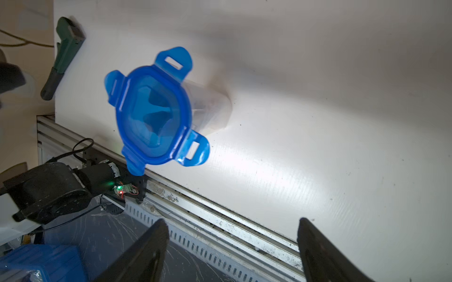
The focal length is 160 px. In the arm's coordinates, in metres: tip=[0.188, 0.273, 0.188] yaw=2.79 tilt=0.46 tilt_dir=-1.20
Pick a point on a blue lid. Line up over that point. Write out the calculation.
Blue lid: pixel (148, 96)
Spot straight below the gripper: (264, 156)
Error right in the image ≈ -0.095 m
Error up in the image ≈ 0.079 m
Image right, in the arm's axes = (cos(yaw), sin(yaw)) = (cos(2.79), sin(2.79)) = (-0.939, 0.344)
Image up, in the arm's axes = (-sin(yaw), cos(yaw)) = (-0.344, -0.939)
Move = error right × image right + error up × image up = -0.095 × (-0.939, 0.344) + 0.079 × (-0.344, -0.939) = (0.062, -0.107) m
Goal = tip + move = (0.188, 0.273) + (0.062, -0.107) = (0.250, 0.166) m
Distance to move = √(0.062² + (-0.107)²) = 0.124 m
Lined up before the move (within 0.02 m)? 0.124 ≥ 0.02, so no
